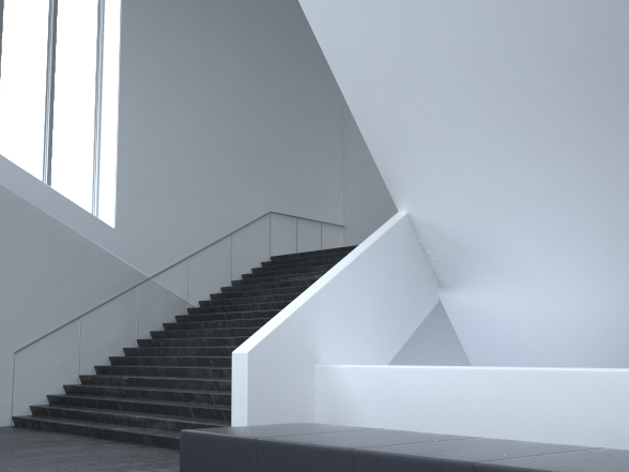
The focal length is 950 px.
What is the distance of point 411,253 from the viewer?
1693cm

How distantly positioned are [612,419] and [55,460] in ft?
20.7

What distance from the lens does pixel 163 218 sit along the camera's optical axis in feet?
65.9

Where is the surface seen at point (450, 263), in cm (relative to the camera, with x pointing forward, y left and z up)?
(1733, -248, -50)

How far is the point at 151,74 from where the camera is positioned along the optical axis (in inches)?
791

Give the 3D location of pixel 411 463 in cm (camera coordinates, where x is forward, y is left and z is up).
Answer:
(644, -65, -153)

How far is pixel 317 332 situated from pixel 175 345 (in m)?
5.61

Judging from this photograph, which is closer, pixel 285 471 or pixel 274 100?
pixel 285 471

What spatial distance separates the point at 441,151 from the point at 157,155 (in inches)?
302

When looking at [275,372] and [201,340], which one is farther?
[201,340]

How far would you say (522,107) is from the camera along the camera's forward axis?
1241cm

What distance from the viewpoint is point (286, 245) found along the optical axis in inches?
935

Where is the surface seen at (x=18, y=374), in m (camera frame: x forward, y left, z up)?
(16.76, 5.22, -2.43)

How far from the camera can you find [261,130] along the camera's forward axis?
23.2 metres

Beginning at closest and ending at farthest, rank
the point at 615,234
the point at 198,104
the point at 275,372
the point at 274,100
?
the point at 275,372, the point at 615,234, the point at 198,104, the point at 274,100

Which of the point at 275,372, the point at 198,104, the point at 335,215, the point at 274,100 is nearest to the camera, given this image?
the point at 275,372

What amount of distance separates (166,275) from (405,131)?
743 centimetres

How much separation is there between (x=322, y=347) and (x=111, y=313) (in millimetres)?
6710

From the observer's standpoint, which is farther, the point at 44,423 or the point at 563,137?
the point at 44,423

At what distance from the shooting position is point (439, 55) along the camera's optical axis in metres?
12.7

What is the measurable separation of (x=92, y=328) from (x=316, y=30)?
7666 millimetres

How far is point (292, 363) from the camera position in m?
12.5

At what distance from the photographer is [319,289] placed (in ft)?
44.0
